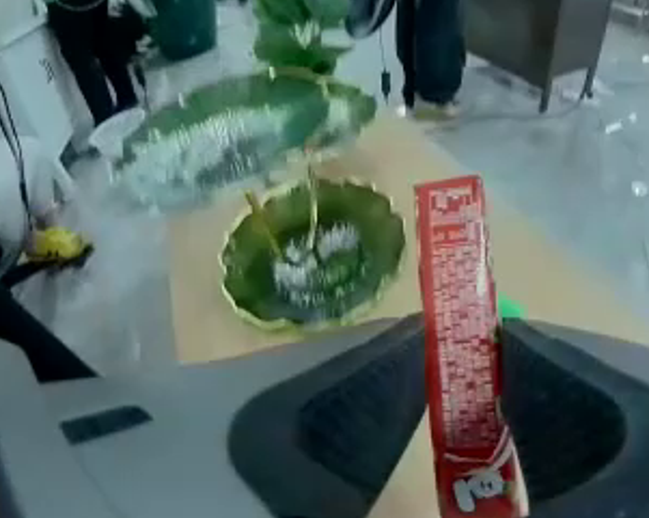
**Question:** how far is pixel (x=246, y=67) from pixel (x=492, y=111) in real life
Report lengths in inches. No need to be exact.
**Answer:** 74 inches

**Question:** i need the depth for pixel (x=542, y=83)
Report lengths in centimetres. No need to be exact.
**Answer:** 115 centimetres

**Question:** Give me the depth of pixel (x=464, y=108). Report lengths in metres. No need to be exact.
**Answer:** 1.43 metres

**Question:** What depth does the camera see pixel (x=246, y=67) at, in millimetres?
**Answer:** 2314 millimetres

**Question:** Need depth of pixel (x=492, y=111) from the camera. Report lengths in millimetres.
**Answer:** 1367 millimetres

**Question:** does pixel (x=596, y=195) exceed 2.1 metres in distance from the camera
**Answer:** No

